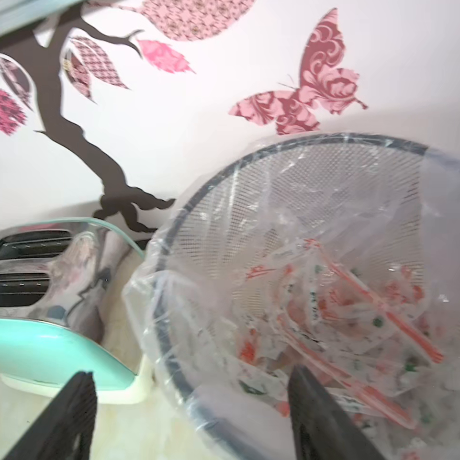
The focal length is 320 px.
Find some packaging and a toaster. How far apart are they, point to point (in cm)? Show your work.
Packaging: pixel (353, 257), depth ≈ 32.0 cm
Toaster: pixel (37, 317), depth ≈ 35.1 cm
Difference across the image ≈ 33.6 cm
Depth difference = 35.1 - 32.0 = 3.1 cm
Distance = √(difference across the image² + depth difference²) = √(33.6² + 3.1²) = 33.7 cm
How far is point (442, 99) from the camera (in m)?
0.433
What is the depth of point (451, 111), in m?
0.443
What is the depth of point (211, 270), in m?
0.302
